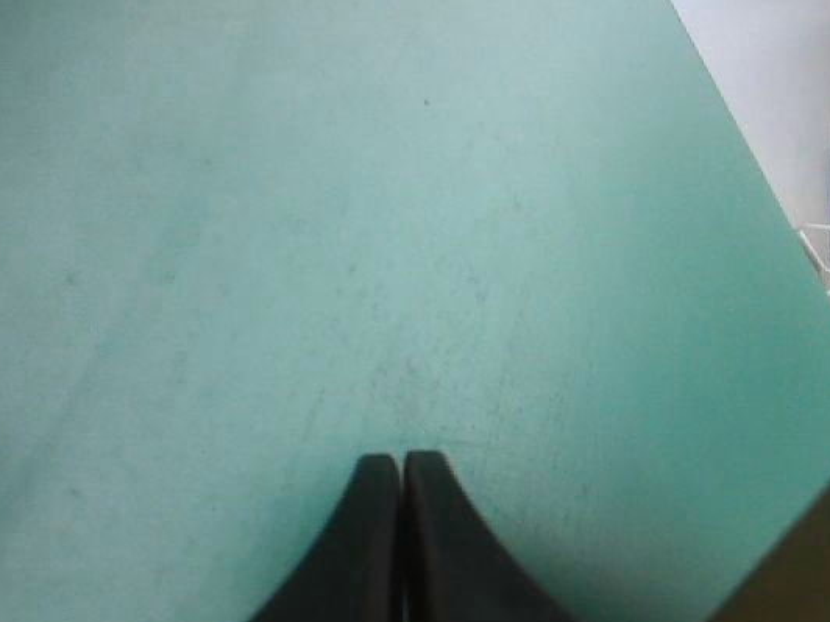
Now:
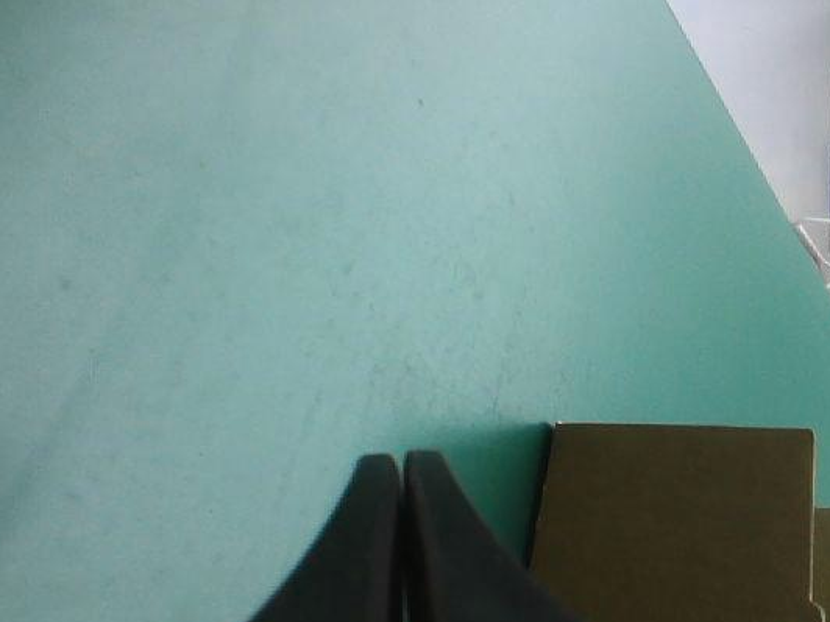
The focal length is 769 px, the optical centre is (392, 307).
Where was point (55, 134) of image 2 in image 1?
[63, 130]
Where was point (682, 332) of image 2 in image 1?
[683, 337]
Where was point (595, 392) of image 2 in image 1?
[596, 395]
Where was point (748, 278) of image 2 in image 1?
[749, 283]
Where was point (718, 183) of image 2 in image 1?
[722, 188]
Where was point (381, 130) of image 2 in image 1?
[388, 130]
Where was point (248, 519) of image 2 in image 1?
[249, 518]
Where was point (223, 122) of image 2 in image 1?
[231, 120]
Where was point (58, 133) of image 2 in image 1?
[66, 128]
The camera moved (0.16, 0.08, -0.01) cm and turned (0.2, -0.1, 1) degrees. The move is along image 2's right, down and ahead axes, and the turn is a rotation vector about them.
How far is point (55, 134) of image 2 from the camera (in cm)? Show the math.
In image 1: (63, 130)
Lens distortion: small
With the camera's turn undone = (63, 130) rotated by (-0.2, 0.1, -1) degrees = (62, 139)
Shift in x = 62 - 55 = 7 px, too small to triangulate
Depth ~ 19.4 cm
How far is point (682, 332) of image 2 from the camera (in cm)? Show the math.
In image 1: (683, 337)
Lens distortion: small
With the camera's turn undone = (683, 337) rotated by (-0.2, 0.1, -1) degrees = (685, 335)
Shift in x = 685 - 682 = 3 px, too small to triangulate
Depth ~ 46.9 cm
